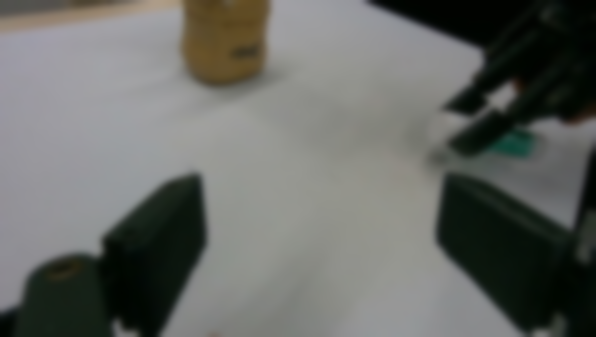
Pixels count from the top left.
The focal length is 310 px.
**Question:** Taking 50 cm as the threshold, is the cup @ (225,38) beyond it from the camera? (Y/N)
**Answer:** N

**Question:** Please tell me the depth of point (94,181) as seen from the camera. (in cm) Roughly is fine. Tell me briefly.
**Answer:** The camera depth at point (94,181) is 19 cm.

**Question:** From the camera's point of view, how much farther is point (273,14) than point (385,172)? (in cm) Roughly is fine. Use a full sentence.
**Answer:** In this image, point (273,14) is behind point (385,172) by roughly 22 cm.

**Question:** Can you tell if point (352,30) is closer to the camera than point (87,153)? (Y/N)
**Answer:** N

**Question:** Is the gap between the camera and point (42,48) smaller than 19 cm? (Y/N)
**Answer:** N

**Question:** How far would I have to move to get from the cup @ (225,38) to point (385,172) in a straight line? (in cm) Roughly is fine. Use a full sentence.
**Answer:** The actual distance between the cup @ (225,38) and point (385,172) is close to 18 cm.

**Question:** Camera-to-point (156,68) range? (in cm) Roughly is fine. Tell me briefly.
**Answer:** Point (156,68) lies at roughly 30 cm from the camera.

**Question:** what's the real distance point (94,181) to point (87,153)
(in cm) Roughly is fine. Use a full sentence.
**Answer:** The segment joining point (94,181) and point (87,153) has a length of 3 cm.

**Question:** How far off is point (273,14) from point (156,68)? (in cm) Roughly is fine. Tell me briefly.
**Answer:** Point (156,68) and point (273,14) sit about 23 cm from each other.

